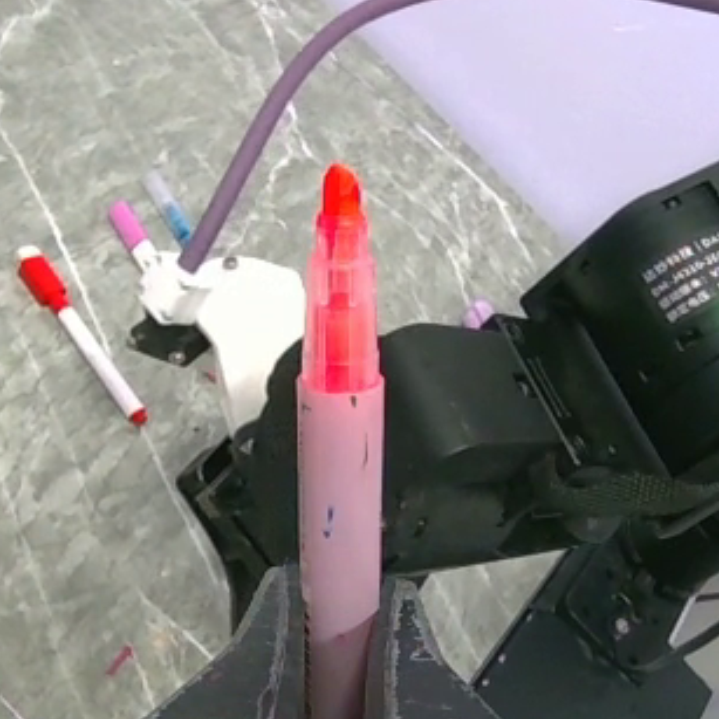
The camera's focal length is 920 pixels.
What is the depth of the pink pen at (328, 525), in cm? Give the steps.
True span ≈ 1.1 cm
Opposite edges: (298, 526), (380, 524)
Span in the image = √((380 − 298)² + (526 − 524)²) = 82 px
Distance = focal length × true span / span in the image = 920 × 1.1 / 82 = 12.3 cm
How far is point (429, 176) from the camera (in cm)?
72.4
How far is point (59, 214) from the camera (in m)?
0.506
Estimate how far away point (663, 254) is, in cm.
23.6
